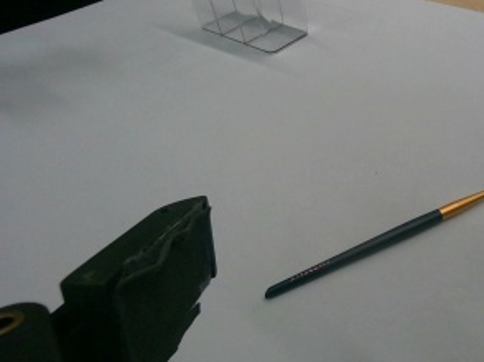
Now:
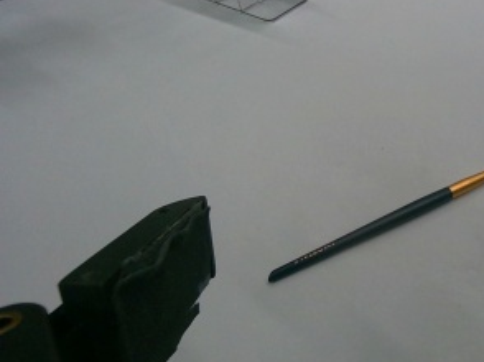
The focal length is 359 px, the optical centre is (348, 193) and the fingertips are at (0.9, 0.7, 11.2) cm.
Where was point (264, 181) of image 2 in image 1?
[262, 201]
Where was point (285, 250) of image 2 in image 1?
[282, 268]
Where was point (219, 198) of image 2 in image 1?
[219, 217]
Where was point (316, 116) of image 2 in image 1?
[313, 141]
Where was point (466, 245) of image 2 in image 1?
[455, 265]
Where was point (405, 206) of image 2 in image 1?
[397, 227]
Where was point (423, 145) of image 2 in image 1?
[415, 170]
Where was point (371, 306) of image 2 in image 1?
[363, 323]
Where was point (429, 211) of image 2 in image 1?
[420, 233]
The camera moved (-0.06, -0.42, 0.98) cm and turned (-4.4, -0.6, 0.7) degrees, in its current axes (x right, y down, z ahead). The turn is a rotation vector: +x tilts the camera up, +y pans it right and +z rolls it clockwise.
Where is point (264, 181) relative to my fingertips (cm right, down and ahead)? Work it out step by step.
Same point in image 1: (262, 201)
Lens distortion: small
With the camera's turn undone = (262, 201) rotated by (4.4, 0.6, -0.7) degrees = (266, 174)
Disparity in y = 174 - 181 = -7 px, too small to triangulate
Depth by eye ≈ 22.7 cm
Right of the camera = (x - centre x) · depth / focal length = (264 - 348) · 22.7 / 359 = -5.3 cm
Down from the camera = (y - centre y) · depth / focal length = (181 - 193) · 22.7 / 359 = -0.8 cm
From the fingertips = (right, down, depth) - fingertips = (-5.3, -0.8, 22.7) - (0.9, 0.7, 11.2) = (-6.2, -1.5, 11.5) cm
If I closed now, would that point be between the fingertips? no
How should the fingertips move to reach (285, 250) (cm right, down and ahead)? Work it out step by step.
Same point in image 1: (282, 268)
Lens distortion: small
With the camera's turn undone = (282, 268) rotated by (4.4, 0.6, -0.7) degrees = (287, 240)
Disparity in y = 240 - 250 = -10 px
Pixels from centre = 240 - 193 = 47 px
Depth = (focal length · move down - pixels from centre · move ahead) / disparity = (359 · (-0.42) - 47 · 0.98) / (-10) = (-150.78 - 46.06) / (-10) = -196.84 / (-10) = 19.7 cm
Right of the camera = (x - centre x) · depth / focal length = (285 - 348) · 19.7 / 359 = -3.5 cm
Down from the camera = (y - centre y) · depth / focal length = (250 - 193) · 19.7 / 359 = 3.1 cm
From the fingertips = (right, down, depth) - fingertips = (-3.5, 3.1, 19.7) - (0.9, 0.7, 11.2) = (-4.4, 2.4, 8.5) cm
If I closed now, would that point be between the fingertips? no
